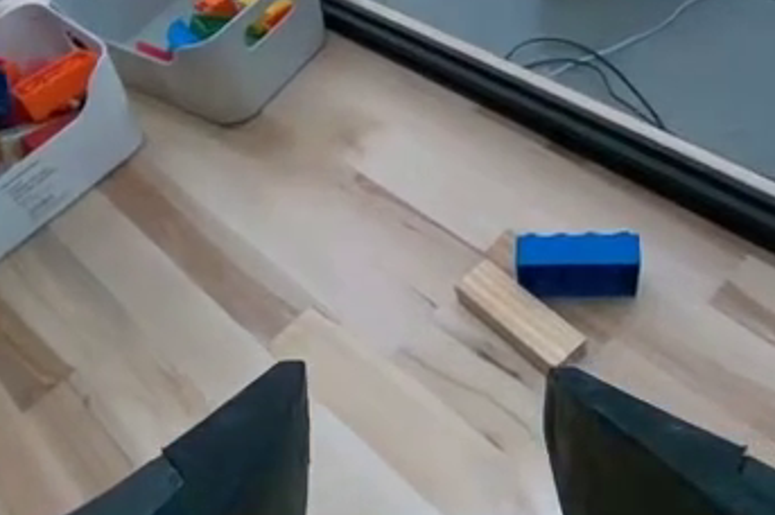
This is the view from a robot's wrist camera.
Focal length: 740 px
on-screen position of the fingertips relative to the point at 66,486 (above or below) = above
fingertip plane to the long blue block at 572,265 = 0.268 m
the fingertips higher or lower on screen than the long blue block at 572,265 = lower
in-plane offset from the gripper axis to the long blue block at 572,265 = right by 0.102 m, down by 0.078 m
